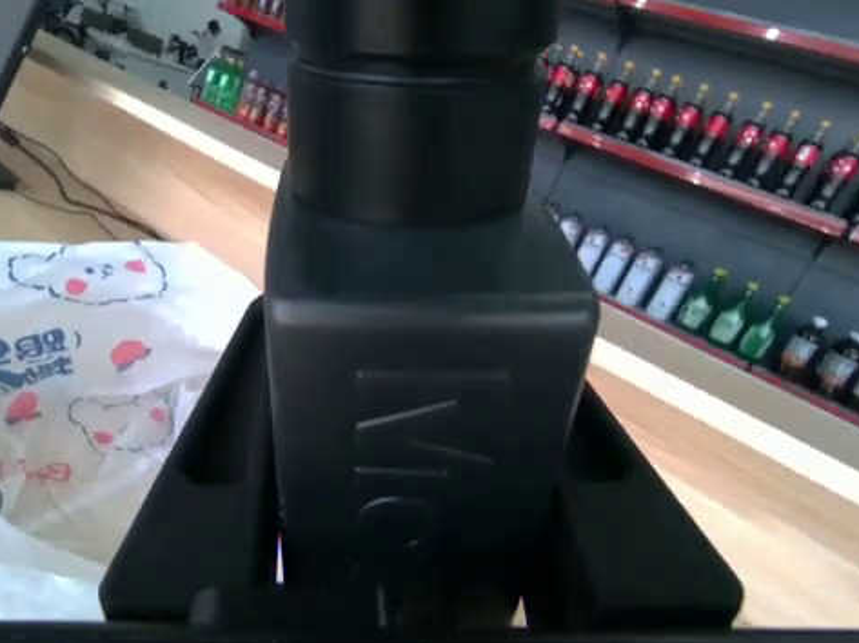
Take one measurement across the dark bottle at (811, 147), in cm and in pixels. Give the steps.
Actual size ≈ 24.0 cm
Opposite edges: (785, 196), (827, 120)
Size in the image = √((827 - 785)² + (196 - 120)²) = 87 px
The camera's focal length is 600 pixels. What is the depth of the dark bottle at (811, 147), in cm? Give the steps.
Depth = focal length · actual size / size in the image = 600 · 24.0 / 87 = 165.5 cm
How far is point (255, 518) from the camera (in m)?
0.07
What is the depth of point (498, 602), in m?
0.09
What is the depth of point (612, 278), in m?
1.92
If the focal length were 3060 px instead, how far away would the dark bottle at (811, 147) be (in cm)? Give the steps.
Depth = focal length · actual size / size in the image = 3060 · 24.0 / 87 = 844.1 cm
